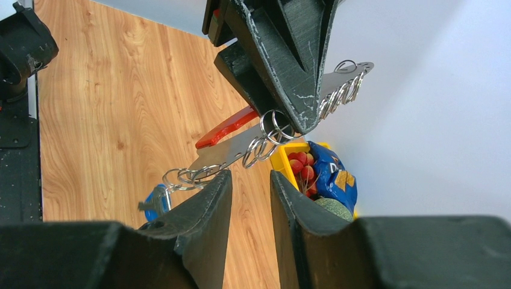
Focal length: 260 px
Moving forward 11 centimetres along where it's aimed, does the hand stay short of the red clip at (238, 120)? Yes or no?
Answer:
no
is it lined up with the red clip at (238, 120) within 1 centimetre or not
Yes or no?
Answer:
no
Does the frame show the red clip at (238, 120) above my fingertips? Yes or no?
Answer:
yes
